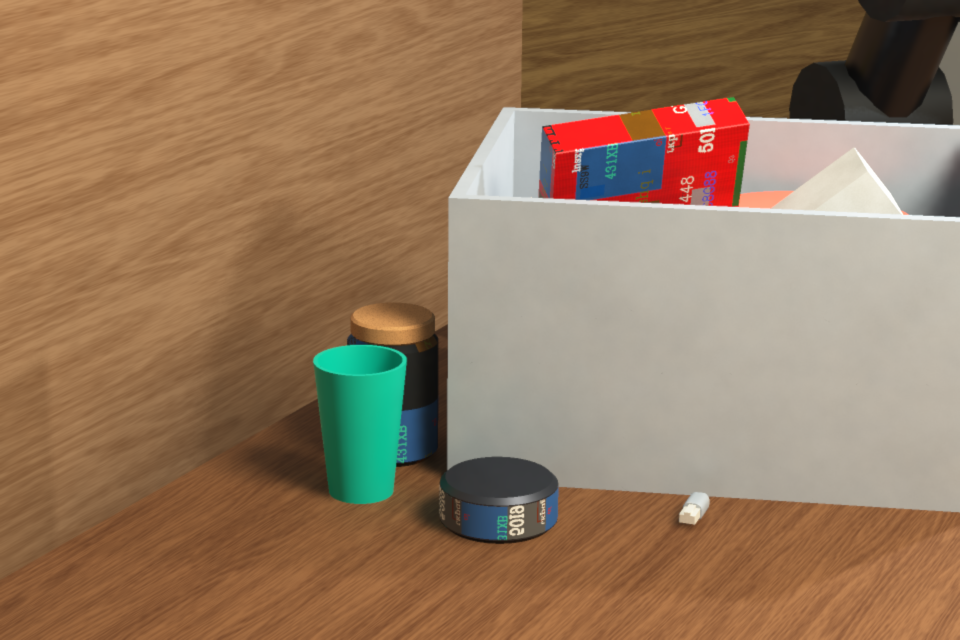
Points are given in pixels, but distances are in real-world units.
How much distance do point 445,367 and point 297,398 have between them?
0.534m

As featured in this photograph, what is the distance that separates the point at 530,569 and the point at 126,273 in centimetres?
71.9

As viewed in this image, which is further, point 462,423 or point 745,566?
point 462,423

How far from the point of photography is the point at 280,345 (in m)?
2.326

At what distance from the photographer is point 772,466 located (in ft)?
5.221

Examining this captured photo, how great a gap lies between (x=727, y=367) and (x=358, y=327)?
27.9cm

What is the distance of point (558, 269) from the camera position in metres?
1.568

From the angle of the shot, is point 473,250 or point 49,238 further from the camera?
point 49,238

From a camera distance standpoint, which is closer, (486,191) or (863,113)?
(486,191)

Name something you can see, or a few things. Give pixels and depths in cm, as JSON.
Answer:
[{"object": "plug", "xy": [694, 508], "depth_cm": 155.5}, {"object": "can", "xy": [498, 500], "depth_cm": 151.0}]

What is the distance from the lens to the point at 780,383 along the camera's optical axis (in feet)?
5.153

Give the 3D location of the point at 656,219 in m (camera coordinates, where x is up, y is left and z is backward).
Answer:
(0.072, -0.126, -1.546)

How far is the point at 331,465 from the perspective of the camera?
1.585 metres

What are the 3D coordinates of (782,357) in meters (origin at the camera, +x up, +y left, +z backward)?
(-0.027, -0.219, -1.564)

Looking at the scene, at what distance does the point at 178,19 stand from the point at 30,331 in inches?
13.51

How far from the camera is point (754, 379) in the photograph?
5.159 feet

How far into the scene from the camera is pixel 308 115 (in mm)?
2303

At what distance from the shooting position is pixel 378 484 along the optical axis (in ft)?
5.198
